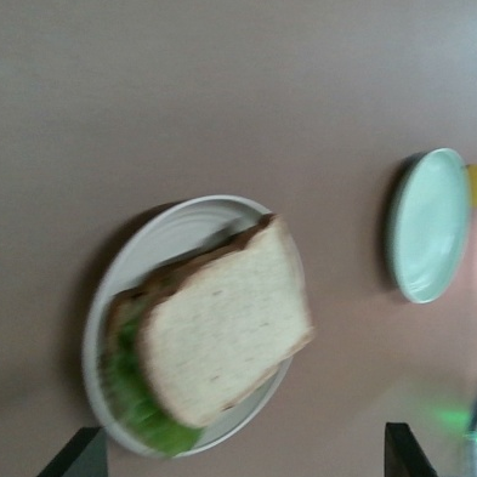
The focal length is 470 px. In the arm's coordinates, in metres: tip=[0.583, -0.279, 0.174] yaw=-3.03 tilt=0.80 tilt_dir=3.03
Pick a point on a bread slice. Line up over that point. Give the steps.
Bread slice: pixel (230, 316)
Going straight down, the gripper lands at: (52, 310)
Error right in the image ≈ 0.101 m
Error up in the image ≈ -0.020 m
Image right, in the arm's axes = (cos(yaw), sin(yaw)) = (cos(-3.03), sin(-3.03)) = (-0.994, -0.111)
Image up, in the arm's axes = (-sin(yaw), cos(yaw)) = (0.111, -0.994)
Move = error right × image right + error up × image up = 0.101 × (-0.994, -0.111) + (-0.020) × (0.111, -0.994) = (-0.103, 0.009) m
Target = tip + move = (0.583, -0.279) + (-0.103, 0.009) = (0.480, -0.270) m
Distance to move = √((-0.103)² + 0.009²) = 0.103 m
Lined up before moving (within 0.02 m)? 0.103 ≥ 0.02, so no
